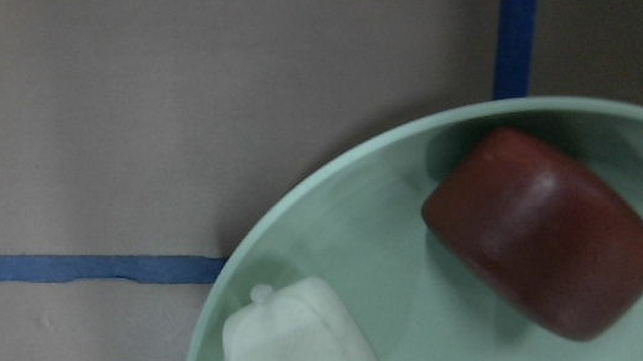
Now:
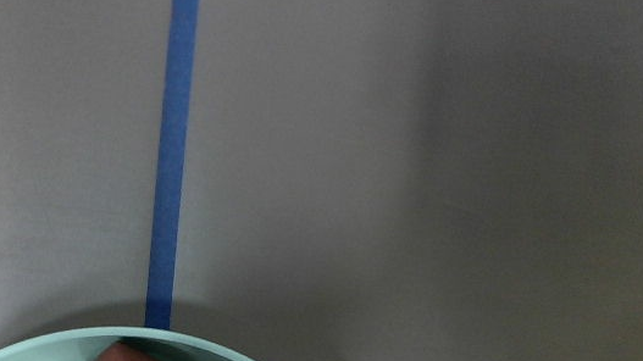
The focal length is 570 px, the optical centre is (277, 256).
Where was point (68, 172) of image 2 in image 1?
out of view
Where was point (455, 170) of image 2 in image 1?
out of view
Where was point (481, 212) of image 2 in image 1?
out of view
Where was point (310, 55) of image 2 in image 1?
out of view
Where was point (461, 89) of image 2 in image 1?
out of view
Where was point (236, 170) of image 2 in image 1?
out of view
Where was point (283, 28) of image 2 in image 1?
out of view
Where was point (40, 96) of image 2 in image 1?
out of view
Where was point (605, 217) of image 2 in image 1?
out of view
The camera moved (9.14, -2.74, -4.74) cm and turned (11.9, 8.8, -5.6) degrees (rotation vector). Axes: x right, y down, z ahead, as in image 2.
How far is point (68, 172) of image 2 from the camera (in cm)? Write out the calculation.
In image 1: out of view, so can't triangulate
Estimated depth ≈ 22.3 cm
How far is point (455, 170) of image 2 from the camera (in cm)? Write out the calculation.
In image 1: out of view, so can't triangulate
Estimated depth ≈ 22.9 cm
